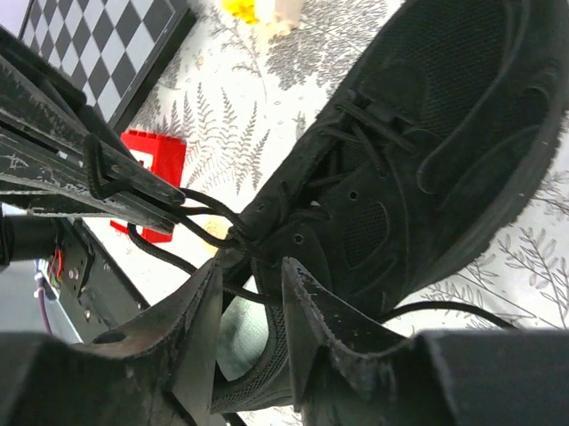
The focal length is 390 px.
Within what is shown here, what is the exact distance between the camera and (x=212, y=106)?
13.22 inches

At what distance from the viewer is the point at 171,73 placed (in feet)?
1.216

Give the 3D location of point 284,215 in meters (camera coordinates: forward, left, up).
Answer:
(0.172, 0.000, -0.001)

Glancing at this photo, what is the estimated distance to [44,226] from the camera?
0.484 metres

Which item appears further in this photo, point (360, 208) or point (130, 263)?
point (130, 263)

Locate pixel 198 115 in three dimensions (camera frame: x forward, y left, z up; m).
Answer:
(0.346, 0.079, 0.089)

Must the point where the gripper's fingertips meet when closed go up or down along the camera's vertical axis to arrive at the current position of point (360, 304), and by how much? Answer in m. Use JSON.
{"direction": "down", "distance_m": 0.024}

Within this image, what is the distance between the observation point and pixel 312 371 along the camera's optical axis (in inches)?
3.24

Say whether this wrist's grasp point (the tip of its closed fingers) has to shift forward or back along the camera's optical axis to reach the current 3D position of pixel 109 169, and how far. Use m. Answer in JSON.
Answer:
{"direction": "back", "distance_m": 0.025}

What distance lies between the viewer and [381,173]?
0.550 ft

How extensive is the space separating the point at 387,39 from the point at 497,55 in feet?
0.150

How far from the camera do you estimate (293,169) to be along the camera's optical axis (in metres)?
0.181

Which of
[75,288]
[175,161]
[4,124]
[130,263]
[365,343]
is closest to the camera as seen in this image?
[365,343]

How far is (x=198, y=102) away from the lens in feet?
1.136

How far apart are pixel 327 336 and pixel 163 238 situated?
1.031ft

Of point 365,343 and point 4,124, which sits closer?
point 365,343

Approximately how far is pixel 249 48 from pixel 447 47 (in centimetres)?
18.9

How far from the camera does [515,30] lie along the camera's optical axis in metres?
0.156

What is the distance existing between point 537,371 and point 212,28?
0.361 metres

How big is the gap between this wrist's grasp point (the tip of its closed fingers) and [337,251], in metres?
0.043

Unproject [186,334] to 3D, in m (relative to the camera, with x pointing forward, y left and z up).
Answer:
(0.079, 0.021, -0.025)

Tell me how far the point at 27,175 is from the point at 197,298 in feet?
0.228

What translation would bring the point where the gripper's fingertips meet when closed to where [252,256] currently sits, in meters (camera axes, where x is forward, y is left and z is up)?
(0.023, 0.001, 0.000)

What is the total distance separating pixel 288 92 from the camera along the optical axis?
0.289m

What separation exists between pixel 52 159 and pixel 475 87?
0.160 meters

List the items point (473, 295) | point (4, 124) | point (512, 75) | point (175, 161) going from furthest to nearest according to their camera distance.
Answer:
point (175, 161)
point (473, 295)
point (512, 75)
point (4, 124)
